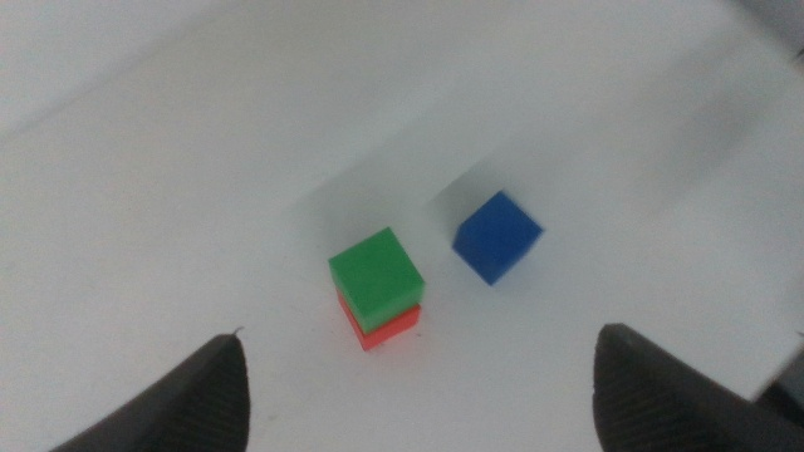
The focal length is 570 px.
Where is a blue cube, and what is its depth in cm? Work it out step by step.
Position in the image: (498, 232)
Opposite edges: (468, 263), (522, 210)
Size in the image = sqrt((522 - 468)**2 + (263 - 210)**2) = 76 px
Real size ~ 6.5 cm
Depth = focal length * real size / size in the image = 570 * 6.5 / 76 = 48.8 cm
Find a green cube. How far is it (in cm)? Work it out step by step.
Position in the image: (378, 280)
Opposite edges: (356, 244), (398, 314)
Size in the image = sqrt((398 - 356)**2 + (314 - 244)**2) = 82 px
Real size ~ 5.9 cm
Depth = focal length * real size / size in the image = 570 * 5.9 / 82 = 41.0 cm
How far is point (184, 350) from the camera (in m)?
0.47
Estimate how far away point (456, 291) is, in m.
0.49
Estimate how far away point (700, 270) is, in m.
0.50
